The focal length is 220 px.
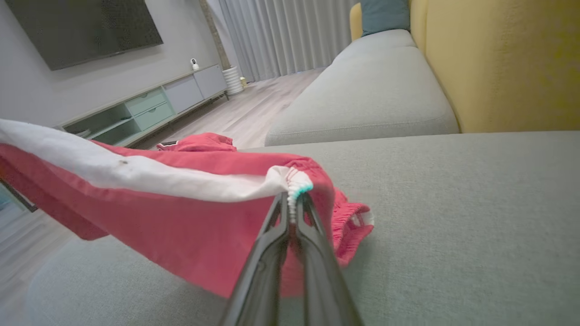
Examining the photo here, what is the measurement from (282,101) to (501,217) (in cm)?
235.4

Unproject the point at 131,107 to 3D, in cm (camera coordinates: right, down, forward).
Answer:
(-147.9, -69.0, 203.8)

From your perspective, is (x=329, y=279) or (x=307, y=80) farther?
(x=307, y=80)

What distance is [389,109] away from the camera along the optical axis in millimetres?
604

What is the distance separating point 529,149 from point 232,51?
4.265 meters

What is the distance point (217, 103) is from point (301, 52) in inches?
62.15

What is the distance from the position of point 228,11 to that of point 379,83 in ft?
12.756

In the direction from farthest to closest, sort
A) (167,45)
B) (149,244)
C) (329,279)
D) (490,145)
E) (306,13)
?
1. (306,13)
2. (167,45)
3. (490,145)
4. (149,244)
5. (329,279)

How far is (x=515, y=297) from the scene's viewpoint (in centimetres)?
16.8

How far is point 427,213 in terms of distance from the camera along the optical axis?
252 mm

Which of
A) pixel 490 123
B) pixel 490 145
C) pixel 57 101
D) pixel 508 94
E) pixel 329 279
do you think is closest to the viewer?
pixel 329 279

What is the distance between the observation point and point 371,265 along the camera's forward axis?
22.2cm

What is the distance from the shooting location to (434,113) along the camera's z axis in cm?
55.8

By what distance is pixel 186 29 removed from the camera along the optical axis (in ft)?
9.651

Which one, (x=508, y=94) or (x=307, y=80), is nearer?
(x=508, y=94)

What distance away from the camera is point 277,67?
150.44 inches

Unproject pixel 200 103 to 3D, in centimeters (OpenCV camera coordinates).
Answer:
(-112.2, -97.8, 279.2)

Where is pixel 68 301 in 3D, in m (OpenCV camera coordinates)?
(-0.340, 0.186, 0.323)

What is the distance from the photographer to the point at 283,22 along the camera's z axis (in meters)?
3.384

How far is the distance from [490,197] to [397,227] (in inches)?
4.53

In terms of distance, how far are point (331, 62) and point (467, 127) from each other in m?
3.453

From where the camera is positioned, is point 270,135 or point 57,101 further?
point 57,101

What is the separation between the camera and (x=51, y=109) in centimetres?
175.1
